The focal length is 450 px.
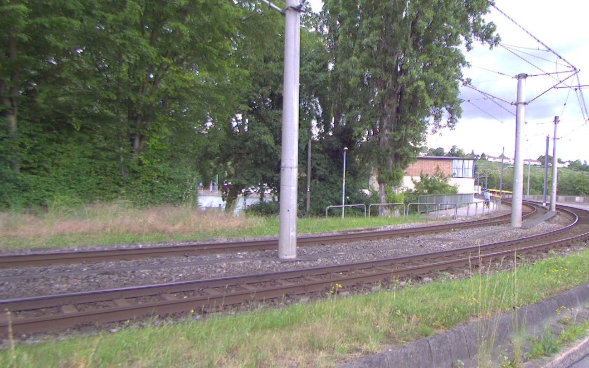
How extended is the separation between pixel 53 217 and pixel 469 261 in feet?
36.9

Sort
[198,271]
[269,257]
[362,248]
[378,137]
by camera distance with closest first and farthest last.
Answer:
[198,271] < [269,257] < [362,248] < [378,137]

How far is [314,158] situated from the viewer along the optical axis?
27515 mm

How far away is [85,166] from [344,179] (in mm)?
15126

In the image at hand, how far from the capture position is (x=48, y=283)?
23.6 ft

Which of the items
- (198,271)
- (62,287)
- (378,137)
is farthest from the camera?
(378,137)

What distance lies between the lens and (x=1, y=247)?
36.3 feet

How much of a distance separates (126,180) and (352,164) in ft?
50.7

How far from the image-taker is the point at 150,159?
57.8 feet

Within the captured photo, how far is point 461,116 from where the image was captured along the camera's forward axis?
26.9 metres

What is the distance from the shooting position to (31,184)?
1561cm

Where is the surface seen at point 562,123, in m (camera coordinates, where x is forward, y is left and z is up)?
(31.44, -19.64, 4.31)

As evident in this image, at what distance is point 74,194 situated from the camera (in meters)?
16.4

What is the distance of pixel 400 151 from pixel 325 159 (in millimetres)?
5378

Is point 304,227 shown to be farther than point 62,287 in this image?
Yes

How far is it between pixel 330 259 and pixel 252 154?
15.7 m

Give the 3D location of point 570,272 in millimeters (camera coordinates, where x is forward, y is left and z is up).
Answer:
(7166, -4674, -1442)

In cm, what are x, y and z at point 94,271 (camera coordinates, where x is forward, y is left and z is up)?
(776, 326, -140)

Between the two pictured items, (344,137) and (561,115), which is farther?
(561,115)

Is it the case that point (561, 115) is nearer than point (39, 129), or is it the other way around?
point (39, 129)

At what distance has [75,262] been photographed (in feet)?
29.4

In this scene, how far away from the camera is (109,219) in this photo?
13.4 m

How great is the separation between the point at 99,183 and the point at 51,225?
4.59 metres
